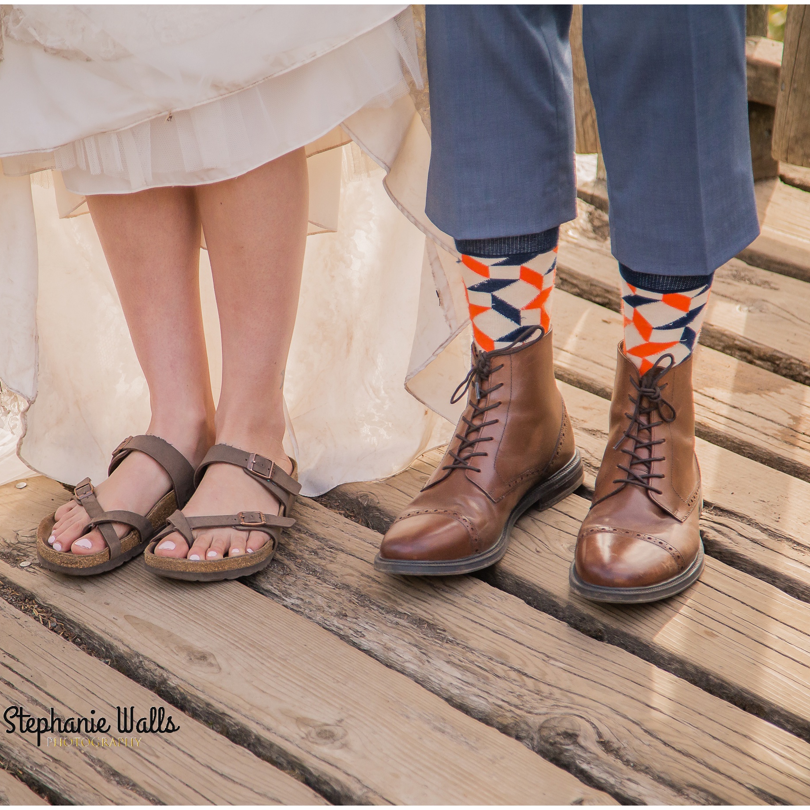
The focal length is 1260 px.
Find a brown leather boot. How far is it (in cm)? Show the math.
Pixel: (643, 491)
Edges: (629, 600), (665, 355)
Apparent span = sqrt((665 - 629)^2 + (600 - 355)^2) = 248 px
True span: about 25.1 cm
Depth = focal length * true span / apparent span = 1260 * 25.1 / 248 = 127.5 cm
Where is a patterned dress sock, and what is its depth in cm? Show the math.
Pixel: (507, 285)
Edges: (484, 350), (527, 234)
Apparent span = sqrt((527 - 484)^2 + (350 - 234)^2) = 124 px
True span: about 12.7 cm
Depth = focal length * true span / apparent span = 1260 * 12.7 / 124 = 129.0 cm
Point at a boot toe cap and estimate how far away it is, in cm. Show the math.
Pixel: (621, 561)
Edges: (575, 555), (679, 568)
Apparent span = sqrt((679 - 575)^2 + (568 - 555)^2) = 105 px
True span: about 10.3 cm
Depth = focal length * true span / apparent span = 1260 * 10.3 / 105 = 123.6 cm
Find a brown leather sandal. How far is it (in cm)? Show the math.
Pixel: (121, 515)
Edges: (52, 570), (183, 455)
Apparent span = sqrt((183 - 52)^2 + (570 - 455)^2) = 174 px
True span: about 18.6 cm
Depth = focal length * true span / apparent span = 1260 * 18.6 / 174 = 134.7 cm
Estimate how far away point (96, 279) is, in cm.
152.4
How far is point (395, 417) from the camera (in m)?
1.522
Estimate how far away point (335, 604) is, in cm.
128.2
